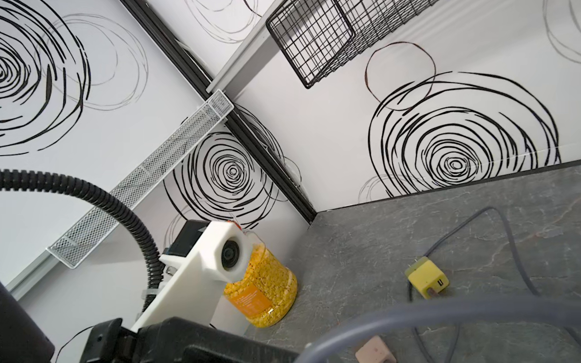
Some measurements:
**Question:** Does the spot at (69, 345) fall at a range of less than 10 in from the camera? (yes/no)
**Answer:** no

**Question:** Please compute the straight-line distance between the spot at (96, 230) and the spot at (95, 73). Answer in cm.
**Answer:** 32.6 cm

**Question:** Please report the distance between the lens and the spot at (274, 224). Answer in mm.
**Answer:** 840 mm

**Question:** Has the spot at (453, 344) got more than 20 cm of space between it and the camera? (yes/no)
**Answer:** yes

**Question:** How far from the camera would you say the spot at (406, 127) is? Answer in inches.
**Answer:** 23.1 in

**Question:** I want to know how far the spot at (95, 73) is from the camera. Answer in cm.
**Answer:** 65.6 cm

